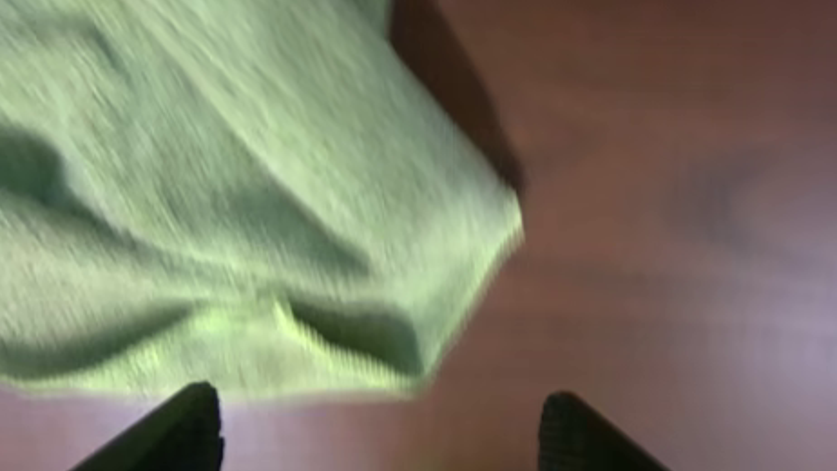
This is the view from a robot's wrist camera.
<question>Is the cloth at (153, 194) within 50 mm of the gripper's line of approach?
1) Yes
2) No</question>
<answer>2</answer>
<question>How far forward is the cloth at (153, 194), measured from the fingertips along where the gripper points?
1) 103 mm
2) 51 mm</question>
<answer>1</answer>
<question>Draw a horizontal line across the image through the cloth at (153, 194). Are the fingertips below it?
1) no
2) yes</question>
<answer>2</answer>
